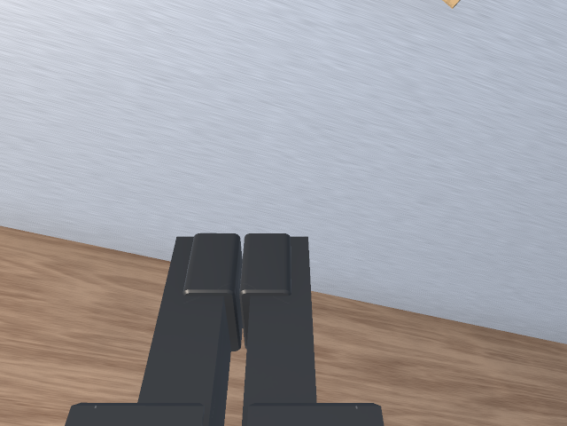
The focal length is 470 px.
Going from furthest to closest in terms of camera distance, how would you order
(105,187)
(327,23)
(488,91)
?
(105,187)
(488,91)
(327,23)

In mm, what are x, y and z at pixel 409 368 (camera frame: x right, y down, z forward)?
(104, 128, 382)

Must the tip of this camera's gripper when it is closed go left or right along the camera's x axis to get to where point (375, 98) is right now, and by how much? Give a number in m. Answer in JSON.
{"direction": "right", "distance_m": 0.065}

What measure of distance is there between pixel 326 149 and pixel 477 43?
0.349 ft

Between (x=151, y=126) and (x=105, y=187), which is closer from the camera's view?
(x=151, y=126)

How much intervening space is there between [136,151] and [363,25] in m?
0.163

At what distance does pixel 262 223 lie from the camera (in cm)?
35.3

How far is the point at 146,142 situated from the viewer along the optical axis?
0.304 metres

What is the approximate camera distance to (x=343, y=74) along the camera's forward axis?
0.270 m

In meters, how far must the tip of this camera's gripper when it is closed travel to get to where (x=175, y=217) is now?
0.242

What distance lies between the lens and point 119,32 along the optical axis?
25.4 centimetres

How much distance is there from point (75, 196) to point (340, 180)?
7.50 inches

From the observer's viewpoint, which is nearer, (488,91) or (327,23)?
(327,23)

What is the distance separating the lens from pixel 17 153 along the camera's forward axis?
311 mm

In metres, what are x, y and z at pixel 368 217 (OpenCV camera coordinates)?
(0.063, 0.004, 0.347)

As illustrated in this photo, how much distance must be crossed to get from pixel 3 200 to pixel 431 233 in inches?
12.59

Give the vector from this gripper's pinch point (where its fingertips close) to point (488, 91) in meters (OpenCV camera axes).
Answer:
(0.131, -0.085, 0.157)

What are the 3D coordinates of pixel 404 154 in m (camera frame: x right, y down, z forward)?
(0.080, -0.038, 0.308)

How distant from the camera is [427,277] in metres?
0.394

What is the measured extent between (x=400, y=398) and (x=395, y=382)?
0.014m

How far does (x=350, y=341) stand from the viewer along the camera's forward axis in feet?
1.258

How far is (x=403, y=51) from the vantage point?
0.260 meters

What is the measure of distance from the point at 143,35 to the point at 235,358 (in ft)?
0.738

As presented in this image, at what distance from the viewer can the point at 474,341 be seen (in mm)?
426

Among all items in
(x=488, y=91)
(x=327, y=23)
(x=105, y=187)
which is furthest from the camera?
(x=105, y=187)
